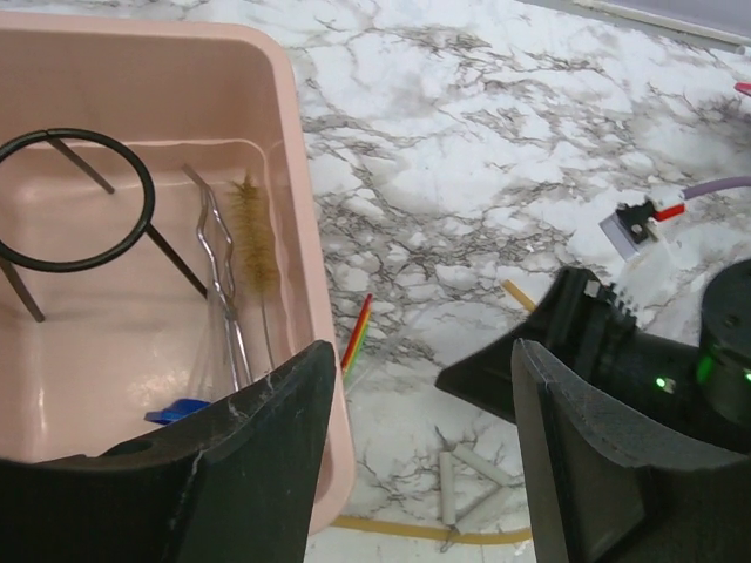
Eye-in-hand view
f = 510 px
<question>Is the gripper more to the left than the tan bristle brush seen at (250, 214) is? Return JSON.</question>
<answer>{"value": false}</answer>
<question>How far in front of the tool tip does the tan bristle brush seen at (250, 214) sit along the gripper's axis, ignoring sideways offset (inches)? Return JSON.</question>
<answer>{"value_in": 7.9}</answer>
